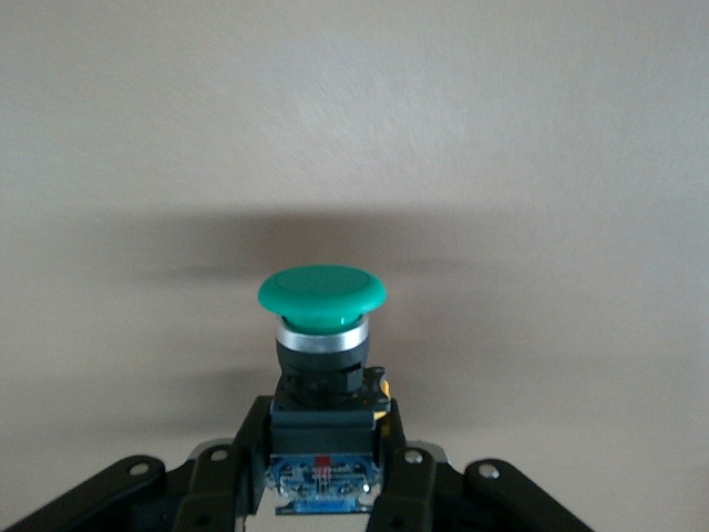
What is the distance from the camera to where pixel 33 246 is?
0.606 ft

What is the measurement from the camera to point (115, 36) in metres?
0.168

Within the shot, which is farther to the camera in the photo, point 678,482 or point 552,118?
point 678,482

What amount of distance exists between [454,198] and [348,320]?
0.278 feet

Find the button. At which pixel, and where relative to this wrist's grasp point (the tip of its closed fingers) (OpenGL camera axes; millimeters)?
(322, 293), offset (0, 52, 33)

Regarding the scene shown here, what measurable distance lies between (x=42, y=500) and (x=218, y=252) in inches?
6.15

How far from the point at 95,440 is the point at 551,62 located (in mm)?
266

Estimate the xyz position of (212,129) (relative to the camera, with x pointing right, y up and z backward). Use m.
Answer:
(-0.060, 0.057, -0.177)

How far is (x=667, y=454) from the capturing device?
0.214 metres

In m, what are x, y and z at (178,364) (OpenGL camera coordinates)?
(-0.082, -0.045, -0.197)

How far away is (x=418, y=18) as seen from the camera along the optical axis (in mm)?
170

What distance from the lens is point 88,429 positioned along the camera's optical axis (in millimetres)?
203

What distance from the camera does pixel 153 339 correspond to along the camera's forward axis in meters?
0.195

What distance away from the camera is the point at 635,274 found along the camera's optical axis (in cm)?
19.4

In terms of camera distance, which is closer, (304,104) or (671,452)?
(304,104)

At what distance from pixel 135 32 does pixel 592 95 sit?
187 mm

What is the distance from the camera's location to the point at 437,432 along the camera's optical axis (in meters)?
0.208
